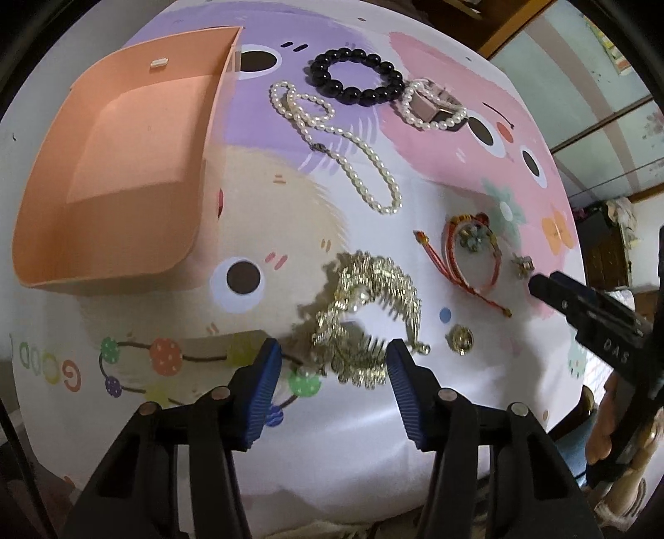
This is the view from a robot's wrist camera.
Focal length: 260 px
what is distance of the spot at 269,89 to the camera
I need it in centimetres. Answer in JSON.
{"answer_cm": 14.8}
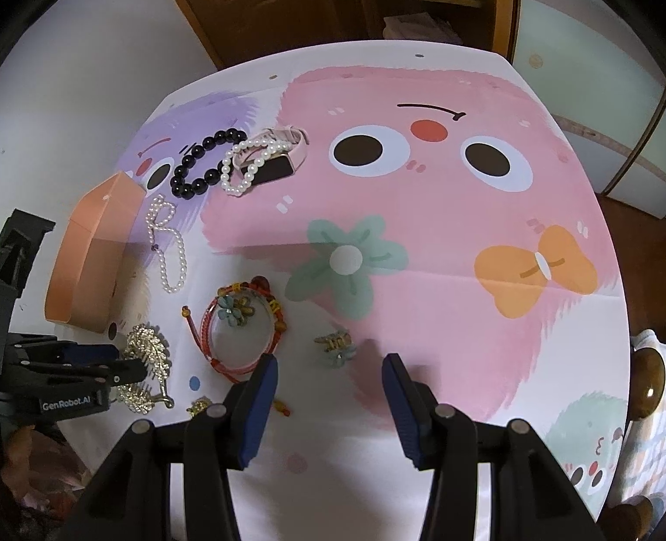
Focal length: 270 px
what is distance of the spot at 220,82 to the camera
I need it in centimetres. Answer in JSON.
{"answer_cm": 34.4}
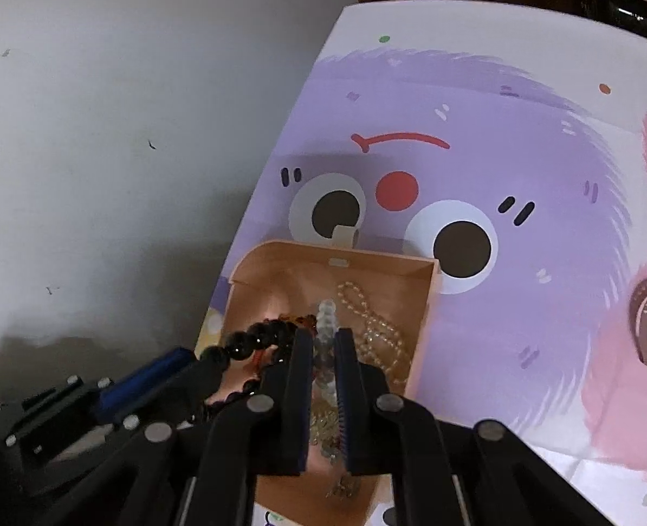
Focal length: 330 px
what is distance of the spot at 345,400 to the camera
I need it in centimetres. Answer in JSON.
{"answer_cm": 8.2}
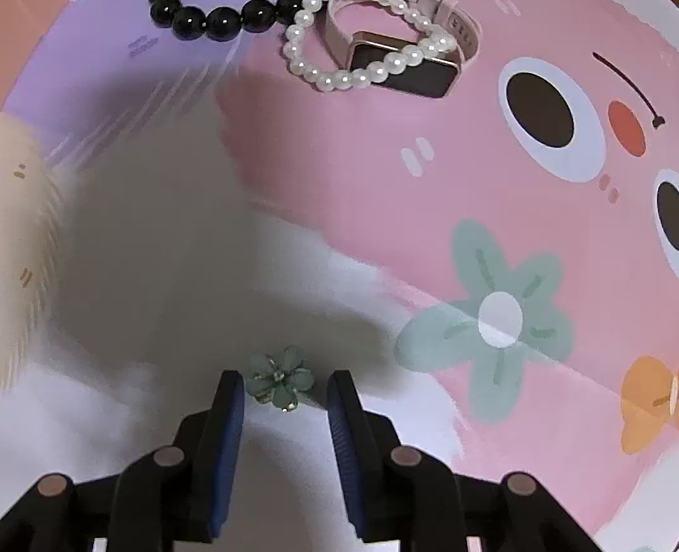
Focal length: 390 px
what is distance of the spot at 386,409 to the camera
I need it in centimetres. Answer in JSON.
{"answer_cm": 12.9}
